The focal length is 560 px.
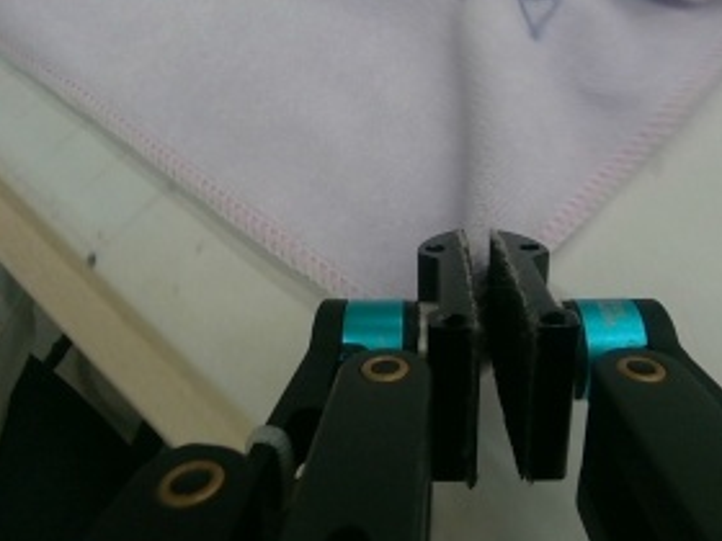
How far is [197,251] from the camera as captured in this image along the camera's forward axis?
0.16 metres

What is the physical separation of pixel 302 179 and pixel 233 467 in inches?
3.82

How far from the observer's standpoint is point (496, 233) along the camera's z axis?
10.7 cm

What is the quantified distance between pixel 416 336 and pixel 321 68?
4.16 inches

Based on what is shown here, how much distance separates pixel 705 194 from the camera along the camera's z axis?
0.472 feet

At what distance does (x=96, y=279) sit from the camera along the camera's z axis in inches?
6.53

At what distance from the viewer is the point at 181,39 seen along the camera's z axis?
0.615ft

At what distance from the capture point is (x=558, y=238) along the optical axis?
5.34 inches

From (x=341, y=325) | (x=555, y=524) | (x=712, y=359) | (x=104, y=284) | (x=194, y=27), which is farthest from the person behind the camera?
(x=194, y=27)

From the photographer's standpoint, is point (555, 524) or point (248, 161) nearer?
point (555, 524)

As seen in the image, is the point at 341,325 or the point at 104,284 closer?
the point at 341,325

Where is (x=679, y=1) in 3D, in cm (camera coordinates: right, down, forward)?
(9.8, -8.3, 16.0)

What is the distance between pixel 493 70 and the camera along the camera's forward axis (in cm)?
15.2

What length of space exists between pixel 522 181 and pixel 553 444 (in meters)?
0.08

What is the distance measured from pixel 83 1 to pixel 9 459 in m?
0.28

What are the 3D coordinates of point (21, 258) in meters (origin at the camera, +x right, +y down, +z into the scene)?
(-0.101, -0.004, 0.178)

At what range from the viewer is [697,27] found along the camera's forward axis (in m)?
0.16

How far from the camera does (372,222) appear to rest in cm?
13.6

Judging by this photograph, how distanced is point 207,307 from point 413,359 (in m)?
0.10

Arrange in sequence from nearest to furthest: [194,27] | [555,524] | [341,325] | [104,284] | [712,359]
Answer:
[341,325] → [555,524] → [712,359] → [104,284] → [194,27]

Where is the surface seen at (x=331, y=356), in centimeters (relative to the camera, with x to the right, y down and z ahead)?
(-0.4, 1.2, 8.1)

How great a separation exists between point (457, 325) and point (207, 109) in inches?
4.80

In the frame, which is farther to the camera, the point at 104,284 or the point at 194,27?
the point at 194,27
